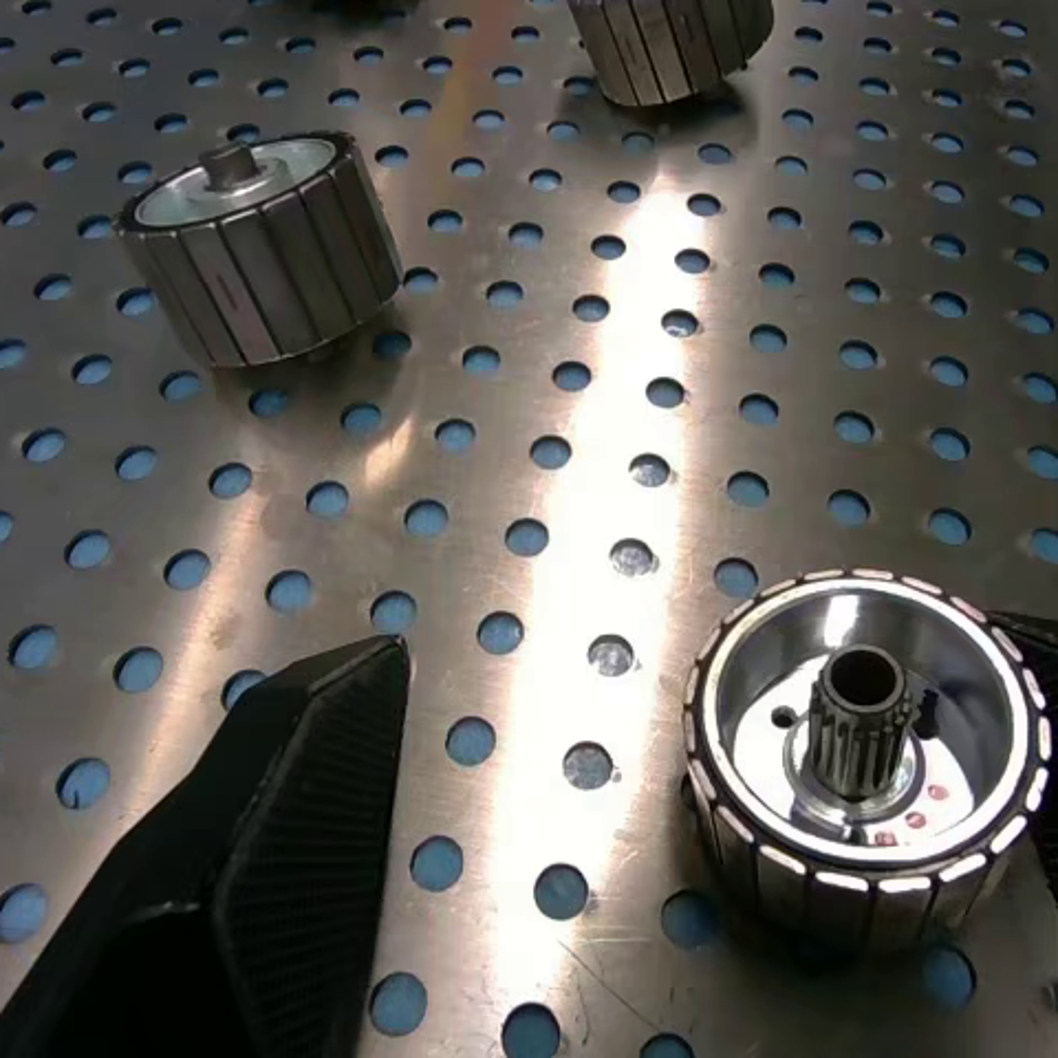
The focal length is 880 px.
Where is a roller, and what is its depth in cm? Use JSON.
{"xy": [869, 761], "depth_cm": 8.8}
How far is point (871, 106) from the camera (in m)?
0.190
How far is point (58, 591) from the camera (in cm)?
12.6
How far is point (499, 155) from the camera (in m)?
0.184
